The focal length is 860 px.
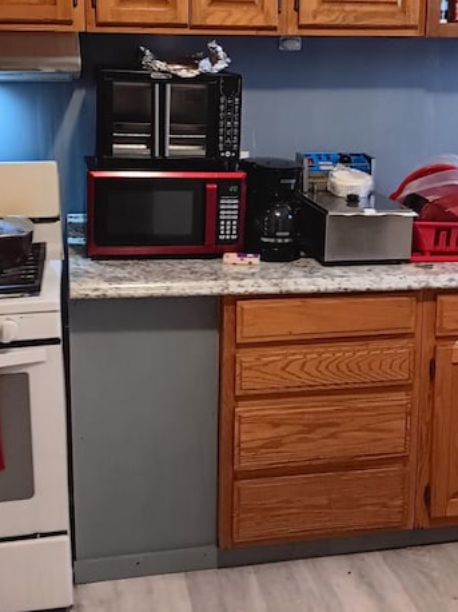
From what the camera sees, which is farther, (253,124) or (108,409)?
(253,124)

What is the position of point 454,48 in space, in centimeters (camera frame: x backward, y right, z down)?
(-291, 79, -89)

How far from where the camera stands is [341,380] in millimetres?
2462

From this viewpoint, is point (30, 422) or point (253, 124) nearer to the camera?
point (30, 422)

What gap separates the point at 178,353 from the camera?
7.88ft

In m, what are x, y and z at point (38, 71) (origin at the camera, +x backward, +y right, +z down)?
(-2.40, -0.54, -0.66)

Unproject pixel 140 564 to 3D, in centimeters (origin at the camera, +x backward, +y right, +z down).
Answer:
(-256, -25, 73)

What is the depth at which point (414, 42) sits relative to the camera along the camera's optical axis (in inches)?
113

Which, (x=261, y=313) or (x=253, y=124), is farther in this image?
(x=253, y=124)

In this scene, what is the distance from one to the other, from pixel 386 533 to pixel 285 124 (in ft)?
4.39

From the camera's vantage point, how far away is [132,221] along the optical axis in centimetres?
247

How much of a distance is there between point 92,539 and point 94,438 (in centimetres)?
29

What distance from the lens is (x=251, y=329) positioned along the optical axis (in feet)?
7.76

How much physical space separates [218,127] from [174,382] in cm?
74

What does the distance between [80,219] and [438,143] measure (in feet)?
4.16

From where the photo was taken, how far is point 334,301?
2.39 metres

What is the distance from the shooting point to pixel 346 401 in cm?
249

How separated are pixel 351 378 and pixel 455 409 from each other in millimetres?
341

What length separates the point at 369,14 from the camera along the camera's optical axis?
2520 mm

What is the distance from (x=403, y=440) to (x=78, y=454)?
93cm

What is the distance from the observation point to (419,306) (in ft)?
8.05
